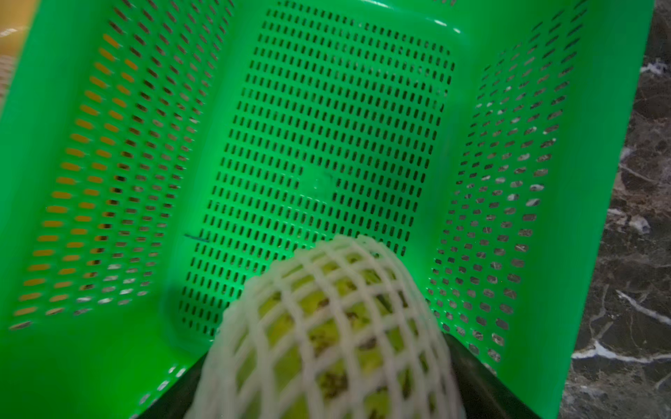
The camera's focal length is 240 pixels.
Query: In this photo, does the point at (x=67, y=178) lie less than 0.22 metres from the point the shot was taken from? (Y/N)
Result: Y
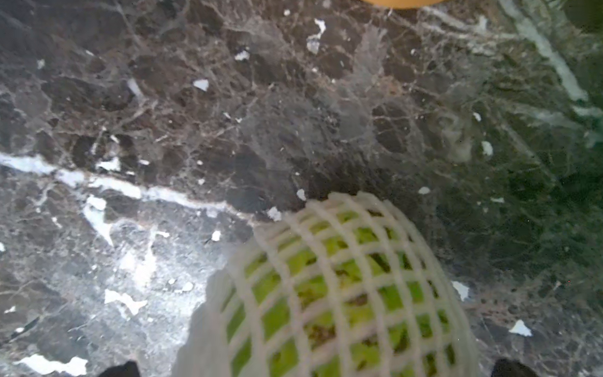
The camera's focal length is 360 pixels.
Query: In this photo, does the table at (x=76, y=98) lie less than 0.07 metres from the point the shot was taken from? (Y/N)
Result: N
